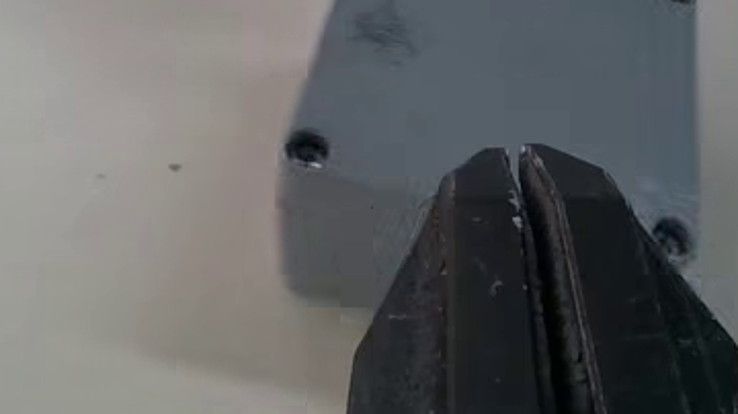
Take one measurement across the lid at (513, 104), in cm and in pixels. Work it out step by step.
True span: about 7.8 cm
Edges: (296, 104), (695, 104)
Span in pixels = 695 - 296 = 399 px
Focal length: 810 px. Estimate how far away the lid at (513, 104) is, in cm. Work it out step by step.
Depth = focal length * true span / span in pixels = 810 * 7.8 / 399 = 15.8 cm
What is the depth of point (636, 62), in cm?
16.5
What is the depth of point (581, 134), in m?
0.152
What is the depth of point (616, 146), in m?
0.152
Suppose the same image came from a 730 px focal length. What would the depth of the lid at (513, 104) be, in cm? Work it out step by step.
Depth = focal length * true span / span in pixels = 730 * 7.8 / 399 = 14.3 cm
